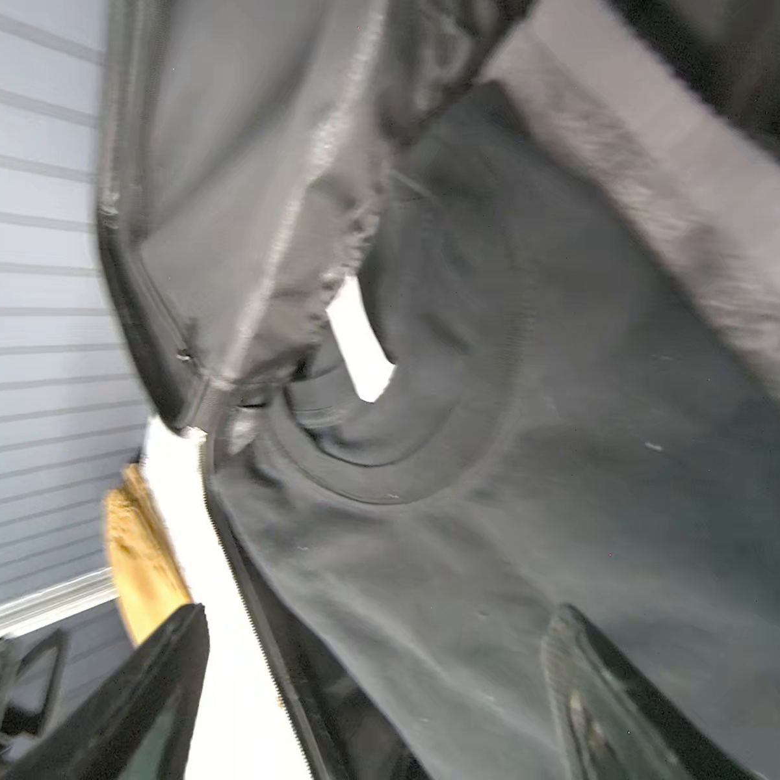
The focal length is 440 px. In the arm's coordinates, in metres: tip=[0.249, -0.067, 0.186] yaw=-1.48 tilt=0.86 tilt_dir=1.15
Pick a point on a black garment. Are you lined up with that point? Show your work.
Black garment: pixel (619, 506)
Going straight down, the gripper lands at: (549, 514)
Error right in the picture ≈ 0.024 m
Error up in the picture ≈ 0.010 m
Picture right, in the arm's axes = (cos(yaw), sin(yaw)) = (cos(-1.48), sin(-1.48)) = (0.091, -0.996)
Picture up, in the arm's axes = (-sin(yaw), cos(yaw)) = (0.996, 0.091)
Move = error right × picture right + error up × picture up = 0.024 × (0.091, -0.996) + 0.010 × (0.996, 0.091) = (0.012, -0.023) m
New position = tip + move = (0.249, -0.067) + (0.012, -0.023) = (0.261, -0.090) m
Distance to move = √(0.012² + (-0.023)²) = 0.026 m
Lined up (within 0.02 m)? 0.026 ≥ 0.02, so no
